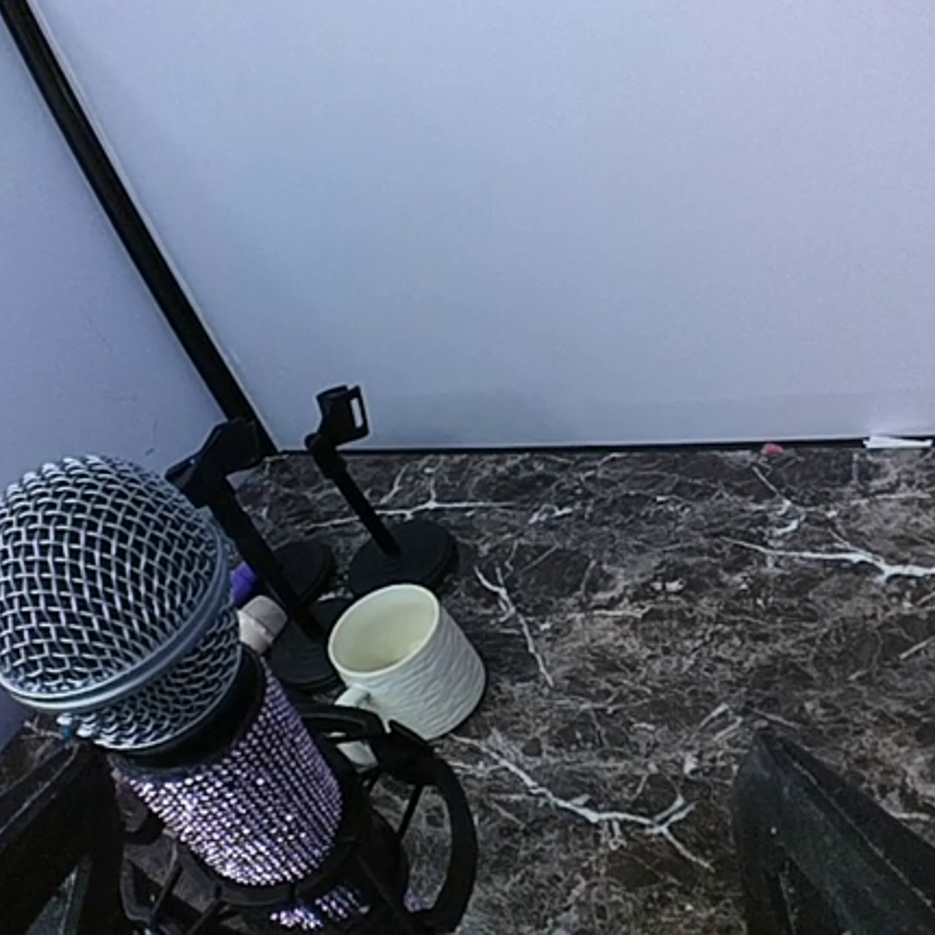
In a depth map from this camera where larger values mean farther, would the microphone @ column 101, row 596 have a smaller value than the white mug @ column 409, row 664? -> Yes
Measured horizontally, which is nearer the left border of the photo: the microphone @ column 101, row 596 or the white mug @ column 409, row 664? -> The microphone
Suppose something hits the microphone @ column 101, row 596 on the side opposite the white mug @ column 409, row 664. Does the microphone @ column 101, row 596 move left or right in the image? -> Right
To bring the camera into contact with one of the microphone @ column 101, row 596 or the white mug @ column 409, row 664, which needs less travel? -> The microphone
